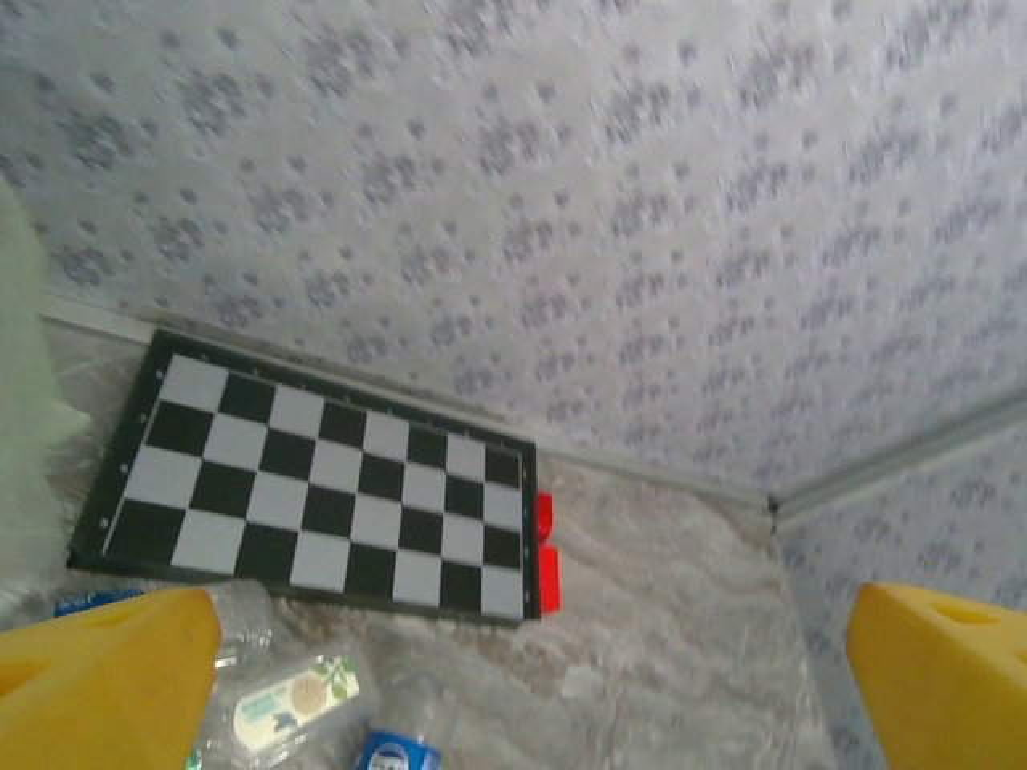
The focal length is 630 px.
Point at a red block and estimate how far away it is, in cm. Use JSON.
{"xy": [546, 554], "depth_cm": 60.3}
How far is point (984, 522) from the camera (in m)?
0.72
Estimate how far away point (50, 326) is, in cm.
48.9
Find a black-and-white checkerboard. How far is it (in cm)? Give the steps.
Location: (321, 498)
Endpoints: (110, 448), (533, 504)
Apparent size = √((533 - 110)² + (504 - 448)²) = 427 px
Real size ≈ 35.2 cm
Distance = focal length · real size / apparent size = 630 · 35.2 / 427 = 51.9 cm
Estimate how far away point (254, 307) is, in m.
0.54
